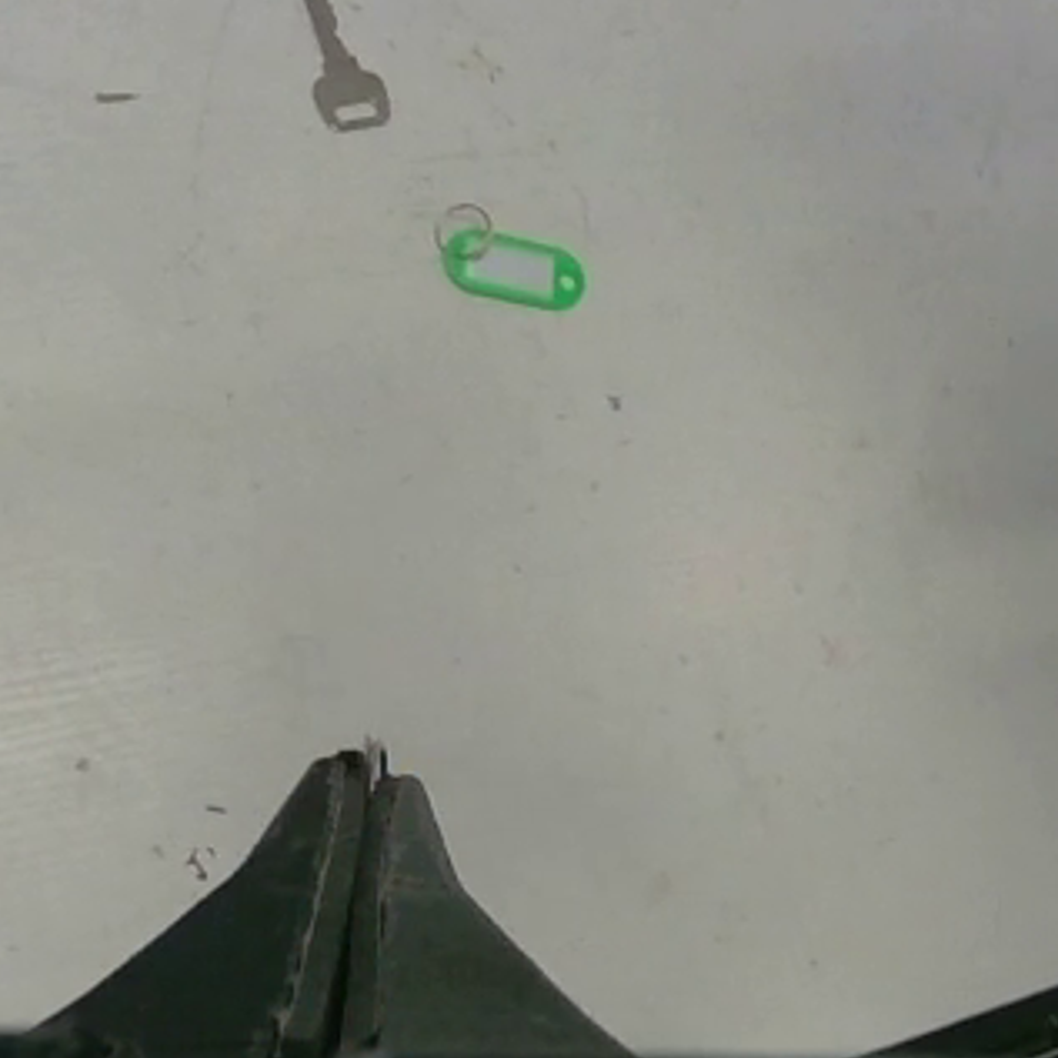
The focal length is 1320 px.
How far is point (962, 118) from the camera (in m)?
0.497
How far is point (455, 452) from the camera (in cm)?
41.2
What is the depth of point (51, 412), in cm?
38.0
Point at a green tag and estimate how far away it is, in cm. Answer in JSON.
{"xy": [492, 265], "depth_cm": 42.8}
